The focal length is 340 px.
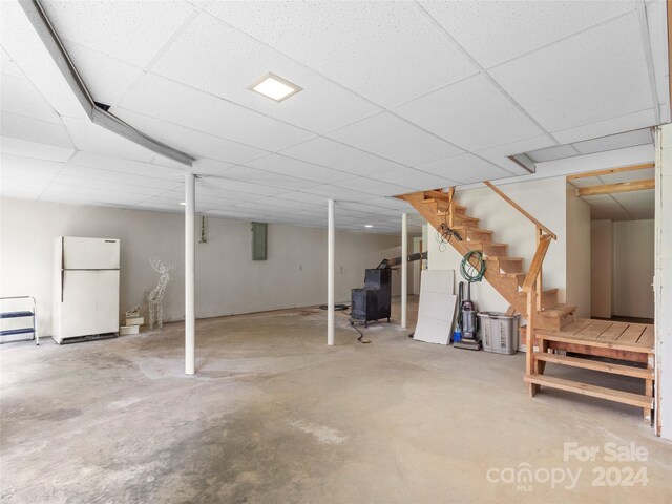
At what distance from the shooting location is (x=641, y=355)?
3117 mm

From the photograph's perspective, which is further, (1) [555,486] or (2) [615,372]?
(2) [615,372]

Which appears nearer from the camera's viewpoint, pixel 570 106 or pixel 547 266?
pixel 570 106

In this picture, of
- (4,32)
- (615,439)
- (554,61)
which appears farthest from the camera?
(615,439)

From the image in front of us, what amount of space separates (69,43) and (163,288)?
616 cm

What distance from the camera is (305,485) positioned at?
2037 mm

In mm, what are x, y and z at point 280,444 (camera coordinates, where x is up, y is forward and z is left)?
(-1417, 2486, 405)

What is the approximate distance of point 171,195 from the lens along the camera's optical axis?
5363 millimetres

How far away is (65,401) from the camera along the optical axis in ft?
10.7

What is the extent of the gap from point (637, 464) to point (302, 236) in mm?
8497

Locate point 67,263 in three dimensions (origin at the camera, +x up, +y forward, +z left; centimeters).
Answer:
(-18, 554, 439)

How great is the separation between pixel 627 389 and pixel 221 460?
4000mm

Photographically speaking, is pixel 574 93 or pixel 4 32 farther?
pixel 574 93

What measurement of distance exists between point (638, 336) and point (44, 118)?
18.0ft

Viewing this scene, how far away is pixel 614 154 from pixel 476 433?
3562 mm

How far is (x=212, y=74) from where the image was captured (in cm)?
188

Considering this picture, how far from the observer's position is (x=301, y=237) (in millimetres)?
9953

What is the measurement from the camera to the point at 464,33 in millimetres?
1553

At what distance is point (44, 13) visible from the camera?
137 cm

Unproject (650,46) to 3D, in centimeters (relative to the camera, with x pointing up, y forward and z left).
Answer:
(101, 167, -155)

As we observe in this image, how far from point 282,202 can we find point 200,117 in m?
3.43

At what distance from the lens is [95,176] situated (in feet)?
13.6

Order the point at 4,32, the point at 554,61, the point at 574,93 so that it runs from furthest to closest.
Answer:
1. the point at 574,93
2. the point at 554,61
3. the point at 4,32
